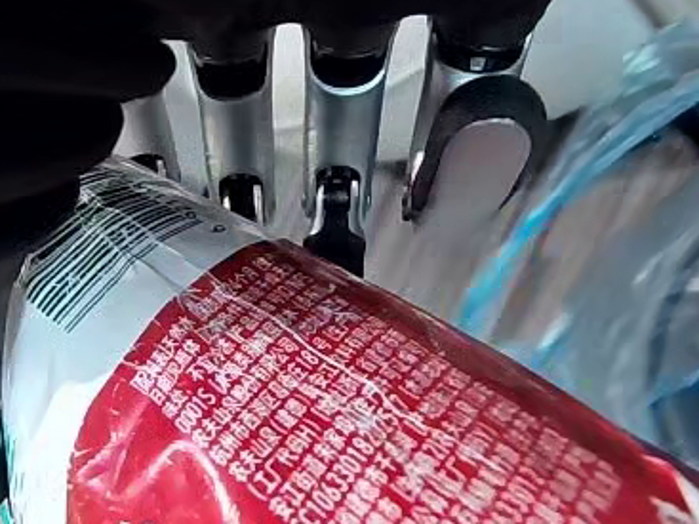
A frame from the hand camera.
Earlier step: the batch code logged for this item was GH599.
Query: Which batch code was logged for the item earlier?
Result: GH599
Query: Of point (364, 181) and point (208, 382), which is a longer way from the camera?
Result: point (364, 181)
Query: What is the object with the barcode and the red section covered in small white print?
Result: It looks like a packaged drink container, such as a bottle, with a printed label.
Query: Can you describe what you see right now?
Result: A dark, metal-jointed gripper is close to a container with a red and white label, with clear bluish plastic off to the right.
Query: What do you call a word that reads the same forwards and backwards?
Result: A word that reads the same in both directions is called a palindrome.
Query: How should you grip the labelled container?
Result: Gently but firmly, without crushing it.
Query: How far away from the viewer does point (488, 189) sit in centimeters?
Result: 11.9
